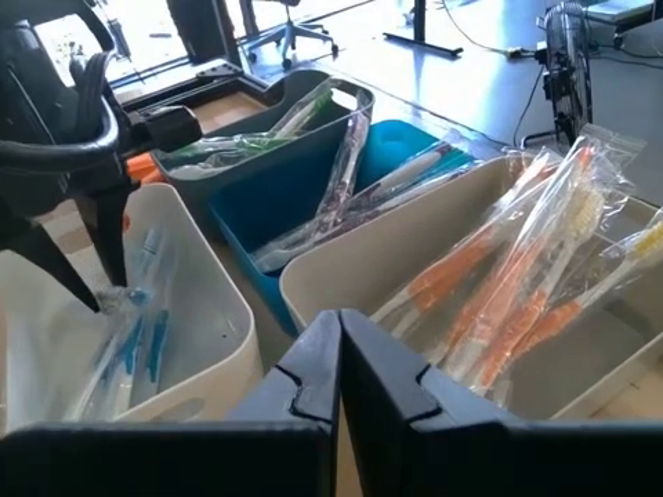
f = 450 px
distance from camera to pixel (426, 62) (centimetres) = 297
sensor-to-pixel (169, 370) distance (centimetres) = 29
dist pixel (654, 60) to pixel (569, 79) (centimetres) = 140
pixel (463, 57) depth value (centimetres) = 296
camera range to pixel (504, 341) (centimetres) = 23
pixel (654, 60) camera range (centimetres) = 256
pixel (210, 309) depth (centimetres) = 33
